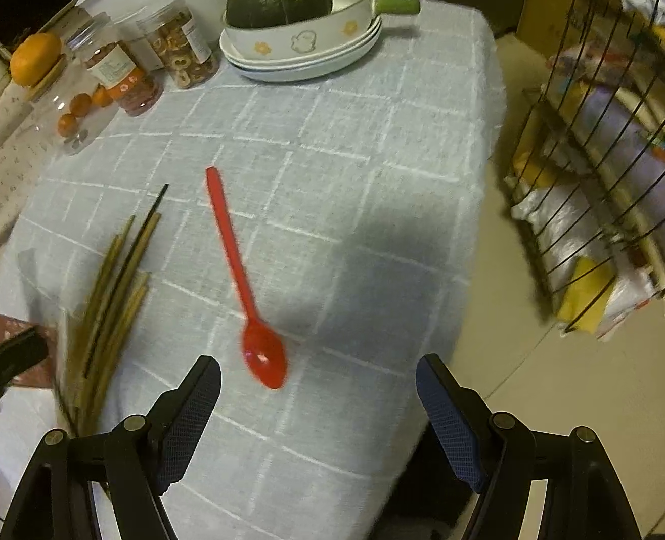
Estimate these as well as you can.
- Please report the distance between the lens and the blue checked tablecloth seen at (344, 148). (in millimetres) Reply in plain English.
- The z-distance from the camera to the blue checked tablecloth seen at (344, 148) is 239 millimetres.
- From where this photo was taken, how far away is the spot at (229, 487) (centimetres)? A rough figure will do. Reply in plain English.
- Seen from the camera, the spot at (229, 487) lies at a depth of 17 centimetres.
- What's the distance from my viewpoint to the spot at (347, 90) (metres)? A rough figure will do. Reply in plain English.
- Looking through the camera, the spot at (347, 90) is about 0.26 metres away.
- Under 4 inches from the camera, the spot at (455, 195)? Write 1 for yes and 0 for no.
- 0
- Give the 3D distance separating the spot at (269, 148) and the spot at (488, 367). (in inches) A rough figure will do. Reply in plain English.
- From the spot at (269, 148) to the spot at (488, 367) it is 16 inches.
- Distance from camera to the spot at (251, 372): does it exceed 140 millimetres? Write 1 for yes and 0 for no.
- 1
